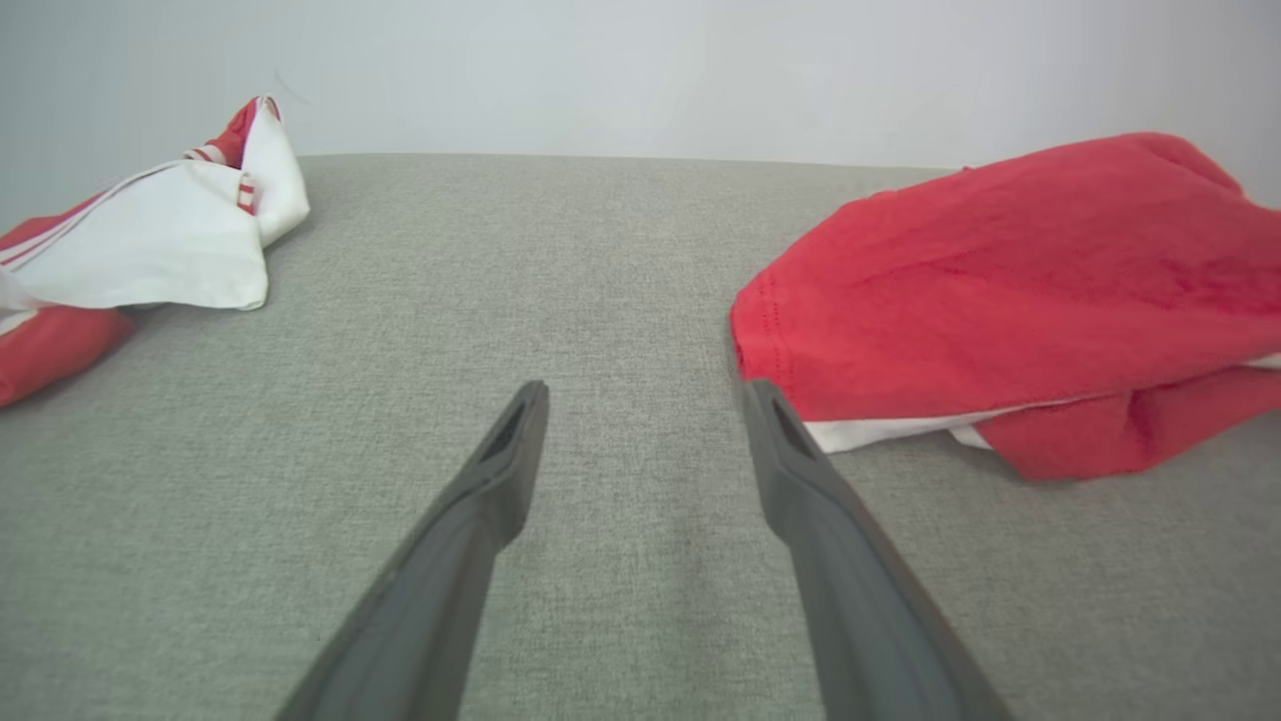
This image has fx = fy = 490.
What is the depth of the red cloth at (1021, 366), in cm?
18.9
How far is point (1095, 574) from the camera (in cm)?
16.1
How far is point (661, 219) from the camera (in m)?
0.299
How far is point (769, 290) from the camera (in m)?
0.209
